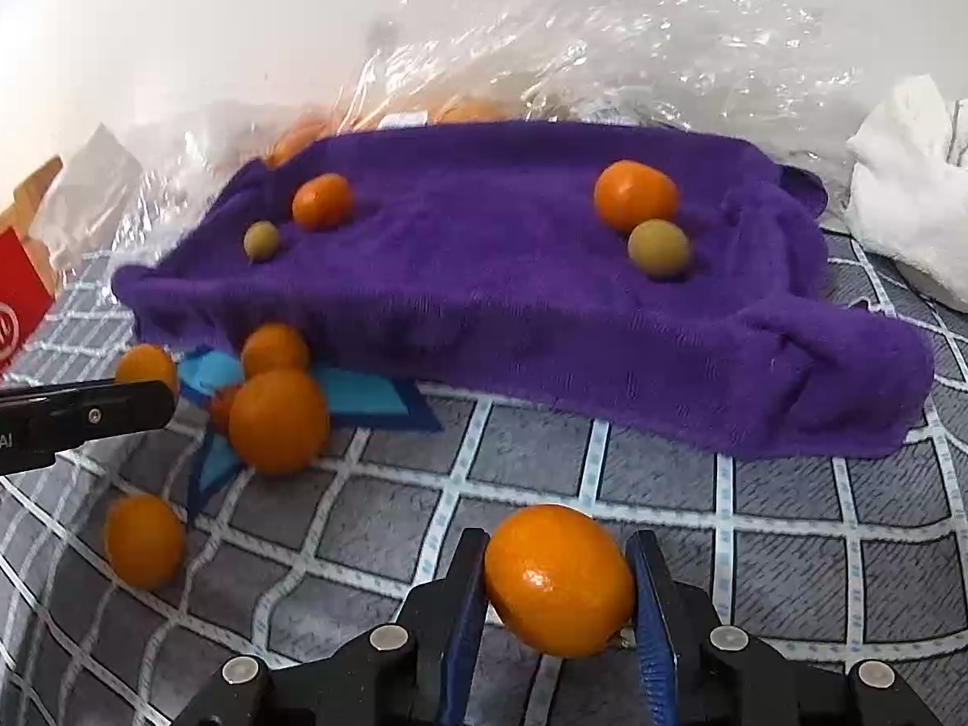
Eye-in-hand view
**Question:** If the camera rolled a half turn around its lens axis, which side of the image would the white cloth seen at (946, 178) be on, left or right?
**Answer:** left

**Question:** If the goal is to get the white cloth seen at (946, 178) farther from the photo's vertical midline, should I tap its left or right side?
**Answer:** left

